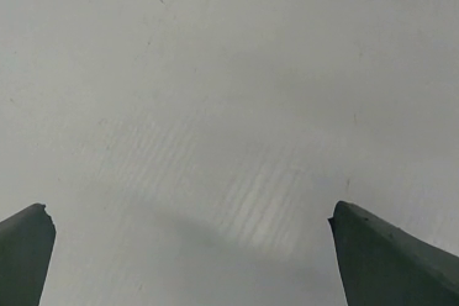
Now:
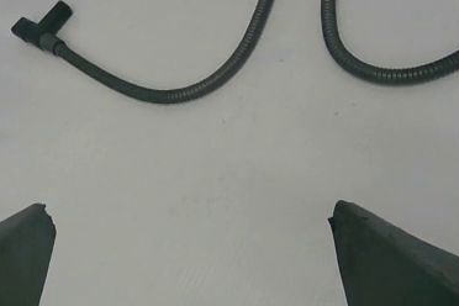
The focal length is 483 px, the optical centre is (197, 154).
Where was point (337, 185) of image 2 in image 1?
[329, 108]
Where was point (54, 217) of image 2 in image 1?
out of view
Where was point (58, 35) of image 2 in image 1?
out of view
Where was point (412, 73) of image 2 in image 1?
out of view
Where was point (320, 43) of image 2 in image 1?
out of view
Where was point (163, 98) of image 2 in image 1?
out of view
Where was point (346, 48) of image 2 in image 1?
out of view
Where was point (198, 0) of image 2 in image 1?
out of view
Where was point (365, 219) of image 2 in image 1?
on the gripper
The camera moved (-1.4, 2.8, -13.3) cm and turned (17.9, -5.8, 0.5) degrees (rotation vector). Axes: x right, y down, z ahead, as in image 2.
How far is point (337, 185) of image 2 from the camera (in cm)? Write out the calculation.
Match in image 1: (329, 108)
Lens distortion: small
Without the rotation = (329, 108) rotated by (-17.9, 5.8, -0.5) degrees = (387, 260)
Disparity in y = 260 − 185 = 75 px
Pixels from centre = 260 − 154 = 106 px
Depth = (focal length × move down − pixels from centre × move ahead) / disparity = (483 × 2.8 − 106 × (-13.3)) / 75 = (1352.4 − (-1409.8)) / 75 = 2762.2 / 75 = 36.8 cm
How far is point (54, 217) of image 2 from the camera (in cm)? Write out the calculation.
Match in image 1: out of view, so can't triangulate
Estimated depth ≈ 45.3 cm
